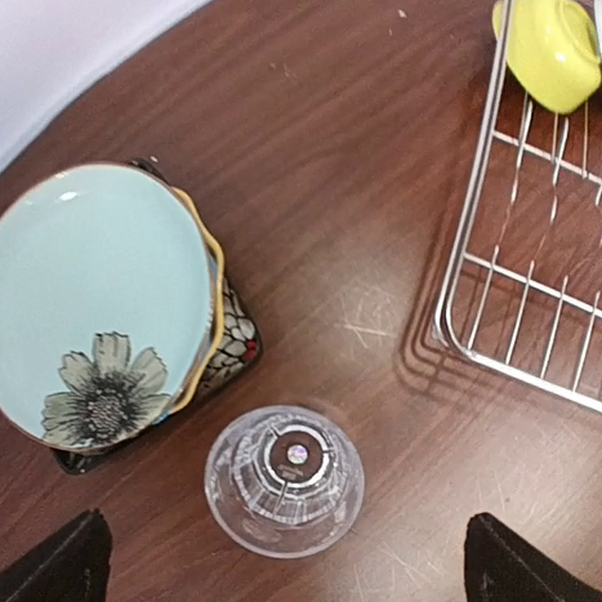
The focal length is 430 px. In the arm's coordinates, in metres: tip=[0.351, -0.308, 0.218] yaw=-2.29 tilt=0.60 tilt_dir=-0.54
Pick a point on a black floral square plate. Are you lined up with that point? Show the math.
Black floral square plate: at (232, 346)
Spot straight below the gripper: (321, 441)
Offset right in the image ≈ -0.059 m
Offset up in the image ≈ 0.066 m
Image right, in the arm's axes = (cos(yaw), sin(yaw)) = (cos(-2.29), sin(-2.29)) = (-0.659, -0.752)
Image up, in the arm's axes = (-sin(yaw), cos(yaw)) = (0.752, -0.659)
Move = offset right * image right + offset up * image up = -0.059 * (-0.659, -0.752) + 0.066 * (0.752, -0.659) = (0.089, 0.001) m
Goal = tip + move = (0.351, -0.308) + (0.089, 0.001) = (0.440, -0.307) m
Length of the move = sqrt(0.089^2 + 0.001^2) = 0.089 m
Lined up (within 0.02 m)? 0.089 >= 0.02, so no
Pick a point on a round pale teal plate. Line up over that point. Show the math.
Round pale teal plate: at (84, 306)
Spot straight below the gripper: (321, 441)
Offset right in the image ≈ -0.156 m
Offset up in the image ≈ 0.089 m
Image right, in the arm's axes = (cos(yaw), sin(yaw)) = (cos(-2.29), sin(-2.29)) = (-0.659, -0.752)
Image up, in the arm's axes = (-sin(yaw), cos(yaw)) = (0.752, -0.659)
Move = offset right * image right + offset up * image up = -0.156 * (-0.659, -0.752) + 0.089 * (0.752, -0.659) = (0.170, 0.059) m
Goal = tip + move = (0.351, -0.308) + (0.170, 0.059) = (0.521, -0.249) m
Length of the move = sqrt(0.170^2 + 0.059^2) = 0.180 m
Lined up before the move (within 0.02 m)? 0.180 >= 0.02, so no
